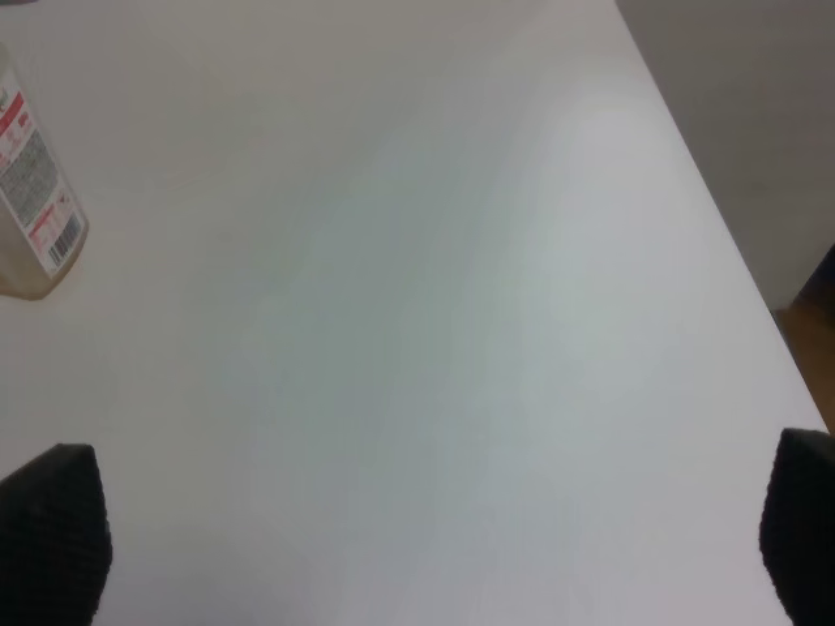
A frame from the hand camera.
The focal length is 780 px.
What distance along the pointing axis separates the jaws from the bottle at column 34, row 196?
about 28.2cm
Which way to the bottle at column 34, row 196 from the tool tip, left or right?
left
